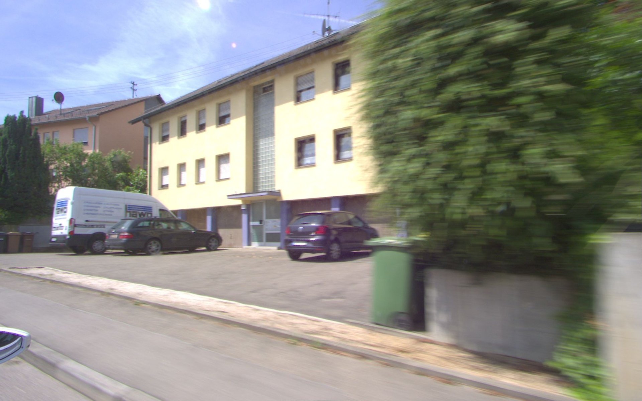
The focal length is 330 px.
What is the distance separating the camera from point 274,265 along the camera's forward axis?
8.98 meters

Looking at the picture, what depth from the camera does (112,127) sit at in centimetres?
2507

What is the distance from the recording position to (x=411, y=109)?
9.41 ft

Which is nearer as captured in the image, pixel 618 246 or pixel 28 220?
pixel 618 246

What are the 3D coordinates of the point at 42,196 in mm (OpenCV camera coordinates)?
(-13997, -484, 16493)

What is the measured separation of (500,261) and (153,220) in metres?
13.4

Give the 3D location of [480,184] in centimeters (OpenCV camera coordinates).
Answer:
(125, -17, 257)

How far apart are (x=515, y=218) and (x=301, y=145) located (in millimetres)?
12500

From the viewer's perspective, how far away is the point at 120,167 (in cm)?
2226

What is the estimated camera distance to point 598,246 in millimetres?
2371

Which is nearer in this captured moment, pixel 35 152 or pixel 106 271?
pixel 106 271

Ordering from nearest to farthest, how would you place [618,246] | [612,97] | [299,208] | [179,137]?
[618,246] < [612,97] < [299,208] < [179,137]

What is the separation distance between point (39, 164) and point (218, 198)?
8729 mm

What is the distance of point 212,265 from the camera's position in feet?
30.3

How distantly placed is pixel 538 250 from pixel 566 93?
1.15 meters

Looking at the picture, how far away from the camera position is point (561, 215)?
2.50 metres

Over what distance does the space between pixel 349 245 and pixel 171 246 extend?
8033mm

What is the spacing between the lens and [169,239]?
1348 centimetres

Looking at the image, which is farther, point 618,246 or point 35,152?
point 35,152

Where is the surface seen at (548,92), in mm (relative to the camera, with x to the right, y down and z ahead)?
(1546, -749, 2235)

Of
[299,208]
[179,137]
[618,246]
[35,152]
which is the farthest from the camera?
[179,137]

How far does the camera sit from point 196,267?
8.65 m

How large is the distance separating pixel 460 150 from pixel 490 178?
1.01ft
